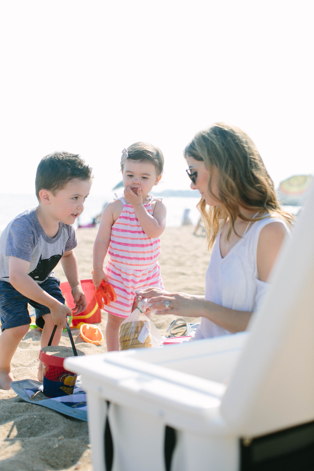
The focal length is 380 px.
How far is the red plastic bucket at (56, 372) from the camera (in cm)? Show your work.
Edge pixels: (57, 346), (57, 397)
Real size ≈ 29.0 cm
Size in the image = 397 - 346 = 51 px
Depth = focal length · real size / size in the image = 380 · 29.0 / 51 = 216.1 cm
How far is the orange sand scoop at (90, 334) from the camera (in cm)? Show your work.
Edge pixels: (80, 333), (102, 333)
Real size ≈ 20.5 cm
Size in the image = 102 - 80 = 22 px
Depth = focal length · real size / size in the image = 380 · 20.5 / 22 = 354.1 cm
